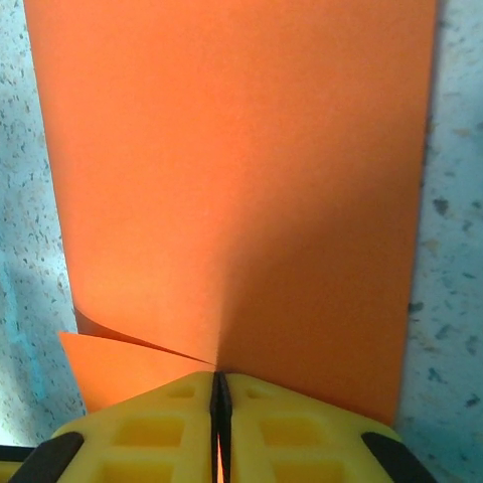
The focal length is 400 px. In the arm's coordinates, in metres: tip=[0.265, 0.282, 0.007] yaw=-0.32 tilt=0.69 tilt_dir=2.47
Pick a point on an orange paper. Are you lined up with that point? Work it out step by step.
Orange paper: pixel (235, 140)
Going straight down, the gripper lands at: (223, 390)
Error right in the picture ~ 0.005 m
Error up in the picture ~ 0.058 m
Picture right, in the arm's axes = (cos(yaw), sin(yaw)) = (cos(-0.32), sin(-0.32)) = (0.949, -0.315)
Picture up, in the arm's axes = (-sin(yaw), cos(yaw)) = (0.315, 0.949)
Move = error right * picture right + error up * picture up = 0.005 * (0.949, -0.315) + 0.058 * (0.315, 0.949) = (0.023, 0.053) m
Target = tip + move = (0.265, 0.282) + (0.023, 0.053) = (0.288, 0.335) m
Distance to move = sqrt(0.023**2 + 0.053**2) = 0.058 m
Lined up (within 0.02 m)? 0.058 >= 0.02, so no
